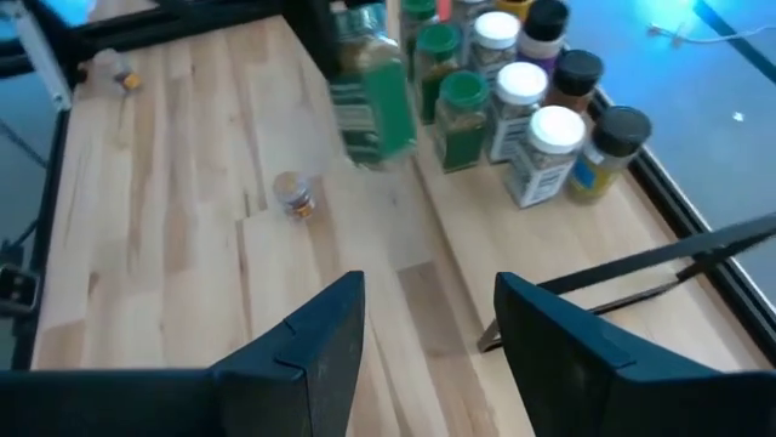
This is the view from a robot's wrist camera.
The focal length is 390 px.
the white-capped jar at x=546, y=157 end-to-end length	4.2 inches
the green cap at x=464, y=91 width (real)	1.7 inches
object width the white-capped jar at x=546, y=157	1.9 inches
breadth of the green-capped spice jar at x=462, y=117	2.0 inches
